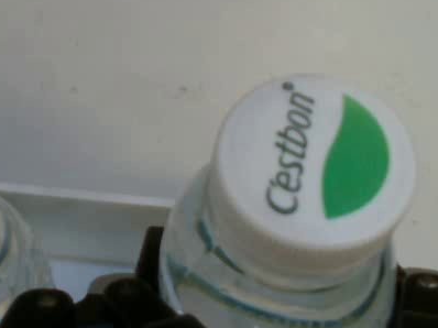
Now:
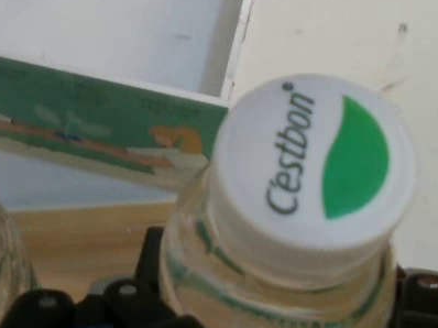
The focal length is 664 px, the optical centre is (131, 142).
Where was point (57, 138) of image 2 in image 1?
out of view
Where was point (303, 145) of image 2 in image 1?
moved
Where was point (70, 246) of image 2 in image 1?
out of view
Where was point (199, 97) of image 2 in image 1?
out of view
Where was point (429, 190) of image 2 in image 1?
out of view
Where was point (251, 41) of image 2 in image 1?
out of view
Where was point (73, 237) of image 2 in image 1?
out of view
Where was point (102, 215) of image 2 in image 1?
out of view
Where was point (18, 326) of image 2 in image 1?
on the gripper
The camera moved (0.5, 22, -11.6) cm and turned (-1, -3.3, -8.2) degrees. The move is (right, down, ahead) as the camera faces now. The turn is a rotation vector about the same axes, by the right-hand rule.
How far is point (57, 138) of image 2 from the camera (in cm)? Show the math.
In image 1: out of view, so can't triangulate
Depth ≈ 33.9 cm
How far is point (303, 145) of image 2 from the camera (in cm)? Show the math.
In image 1: it moved, so can't triangulate
Depth ≈ 11.6 cm
